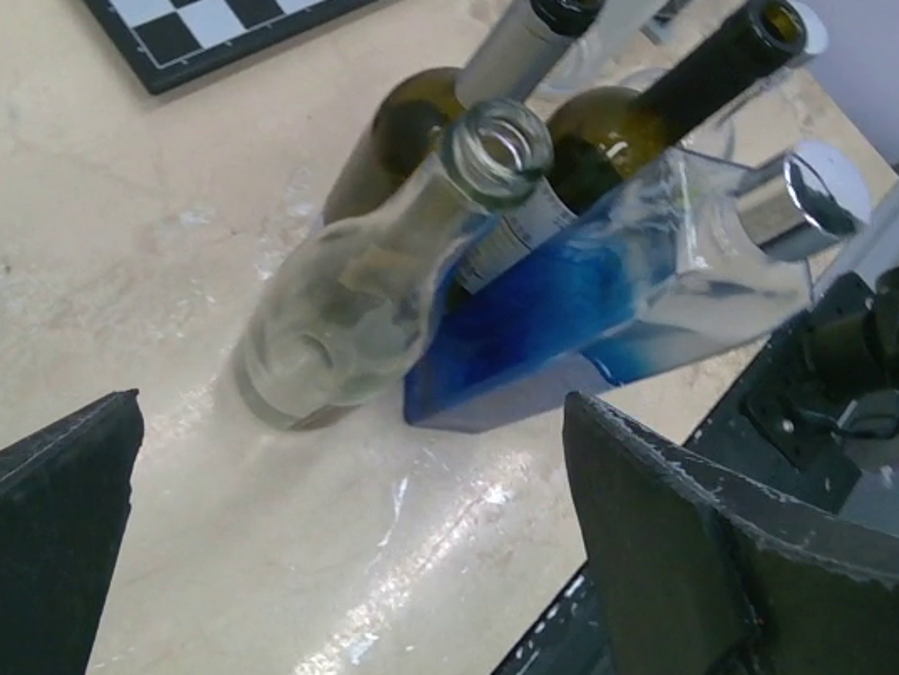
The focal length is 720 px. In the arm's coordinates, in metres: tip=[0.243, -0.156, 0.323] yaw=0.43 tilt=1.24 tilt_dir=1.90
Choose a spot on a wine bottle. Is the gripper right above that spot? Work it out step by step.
Wine bottle: pixel (616, 126)
Spot straight below the gripper: (220, 519)
Error right in the picture ≈ 0.148 m
Error up in the picture ≈ 0.163 m
Picture right, in the arm's axes = (cos(yaw), sin(yaw)) = (cos(0.43), sin(0.43)) = (0.909, 0.417)
Picture up, in the arm's axes = (-sin(yaw), cos(yaw)) = (-0.417, 0.909)
Move = error right × picture right + error up × picture up = 0.148 × (0.909, 0.417) + 0.163 × (-0.417, 0.909) = (0.067, 0.210) m
Target = tip + move = (0.243, -0.156) + (0.067, 0.210) = (0.310, 0.054) m
Distance to move = √(0.067² + 0.210²) = 0.220 m
Lined up (within 0.02 m)? 0.220 ≥ 0.02, so no
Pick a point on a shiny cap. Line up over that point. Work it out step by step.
Shiny cap: pixel (799, 198)
Spot straight below the gripper: (220, 519)
Error right in the picture ≈ 0.138 m
Error up in the picture ≈ 0.074 m
Picture right, in the arm's axes = (cos(yaw), sin(yaw)) = (cos(0.43), sin(0.43)) = (0.909, 0.417)
Picture up, in the arm's axes = (-sin(yaw), cos(yaw)) = (-0.417, 0.909)
Move = error right × picture right + error up × picture up = 0.138 × (0.909, 0.417) + 0.074 × (-0.417, 0.909) = (0.095, 0.125) m
Target = tip + move = (0.243, -0.156) + (0.095, 0.125) = (0.338, -0.031) m
Distance to move = √(0.095² + 0.125²) = 0.157 m
Lined up to begin with (within 0.02 m)? 0.157 ≥ 0.02, so no
